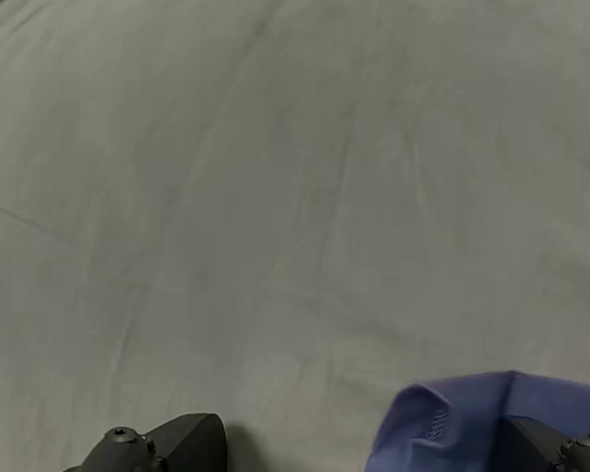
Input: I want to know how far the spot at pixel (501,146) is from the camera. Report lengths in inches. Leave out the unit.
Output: 5.7
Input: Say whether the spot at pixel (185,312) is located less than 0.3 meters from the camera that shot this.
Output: Yes.
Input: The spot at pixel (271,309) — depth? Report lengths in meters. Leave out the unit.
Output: 0.122
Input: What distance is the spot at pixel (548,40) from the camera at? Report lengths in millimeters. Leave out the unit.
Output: 188
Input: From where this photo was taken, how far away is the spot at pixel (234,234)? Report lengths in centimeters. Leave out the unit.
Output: 13.7
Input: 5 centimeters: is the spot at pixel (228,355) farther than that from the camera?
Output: Yes.
